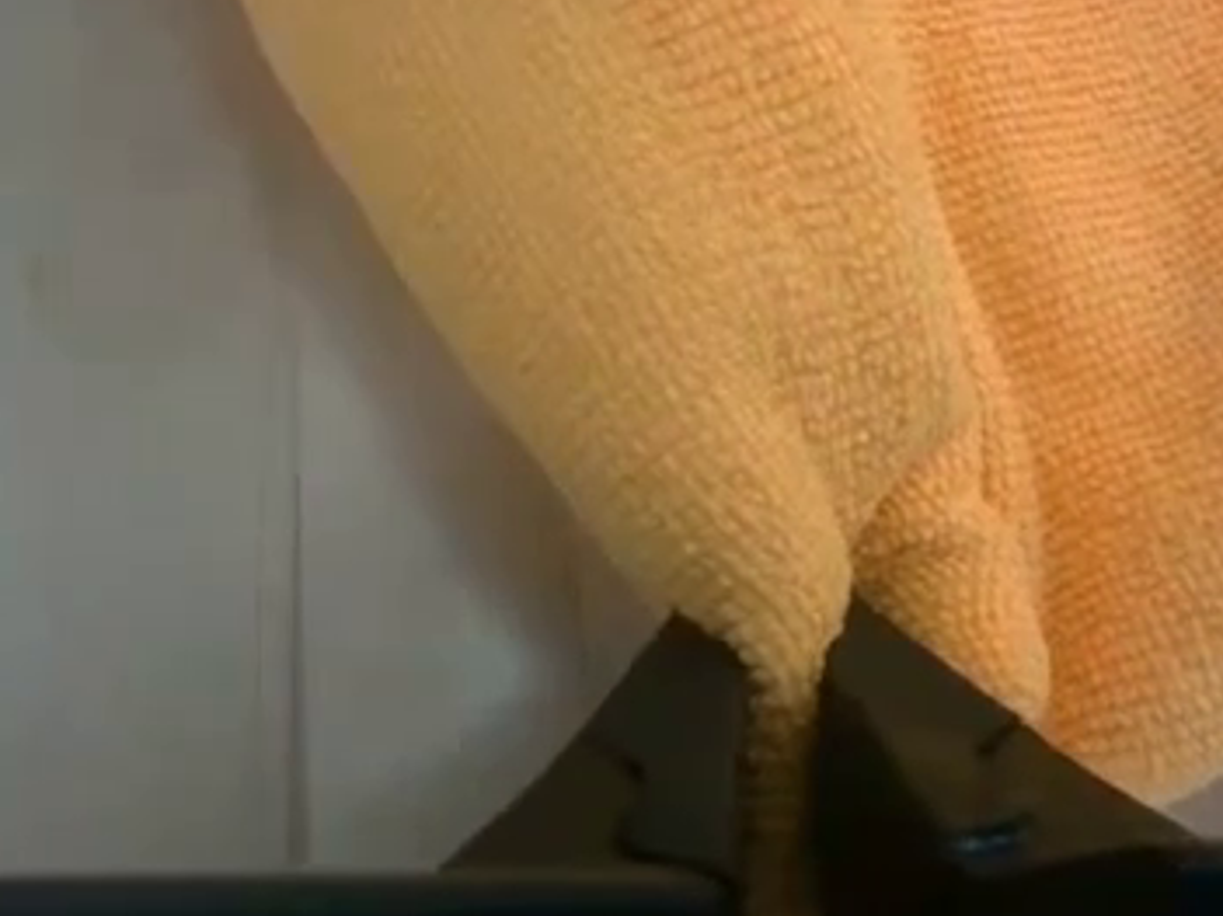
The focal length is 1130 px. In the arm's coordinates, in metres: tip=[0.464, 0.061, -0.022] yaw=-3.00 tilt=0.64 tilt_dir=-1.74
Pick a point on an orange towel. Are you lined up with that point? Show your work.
Orange towel: pixel (858, 517)
Spot straight below the gripper: (744, 629)
Offset right in the image ≈ 0.006 m
Offset up in the image ≈ 0.008 m
Image right, in the arm's axes = (cos(yaw), sin(yaw)) = (cos(-3.00), sin(-3.00)) = (-0.990, -0.141)
Image up, in the arm's axes = (-sin(yaw), cos(yaw)) = (0.141, -0.990)
Move = offset right × image right + offset up × image up = 0.006 × (-0.990, -0.141) + 0.008 × (0.141, -0.990) = (-0.005, -0.009) m
Target = tip + move = (0.464, 0.061) + (-0.005, -0.009) = (0.459, 0.052) m
Length of the move = √((-0.005)² + (-0.009)²) = 0.010 m
Lined up (within 0.02 m)? 0.010 < 0.02, so yes
